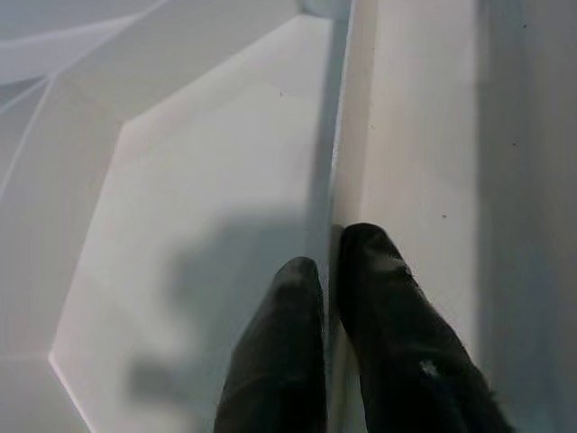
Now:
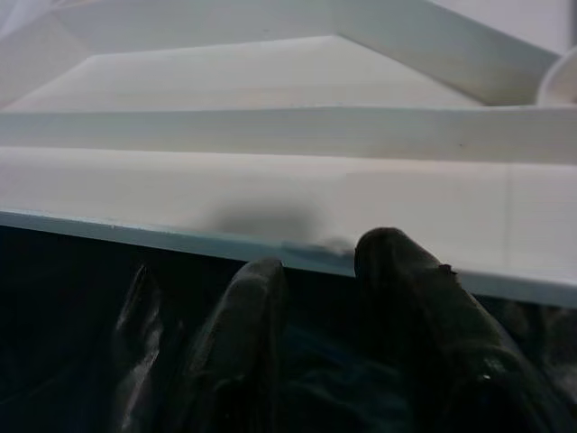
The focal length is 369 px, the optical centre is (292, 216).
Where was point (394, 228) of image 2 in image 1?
on the gripper
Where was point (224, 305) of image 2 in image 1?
on the gripper
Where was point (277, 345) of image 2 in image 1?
on the gripper
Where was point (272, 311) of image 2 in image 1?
on the gripper
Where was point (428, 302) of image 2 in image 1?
on the gripper
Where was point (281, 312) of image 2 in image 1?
on the gripper
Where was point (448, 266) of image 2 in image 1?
on the gripper
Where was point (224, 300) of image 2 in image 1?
on the gripper
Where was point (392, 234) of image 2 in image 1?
on the gripper
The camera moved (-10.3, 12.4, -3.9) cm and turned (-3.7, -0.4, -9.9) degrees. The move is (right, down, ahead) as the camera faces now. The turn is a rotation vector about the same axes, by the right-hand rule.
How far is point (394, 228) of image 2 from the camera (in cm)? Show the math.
In image 1: it moves with the camera, so can't triangulate
Depth: about 9.9 cm
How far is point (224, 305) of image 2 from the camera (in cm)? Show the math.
In image 1: it moves with the camera, so can't triangulate
Depth: about 7.1 cm
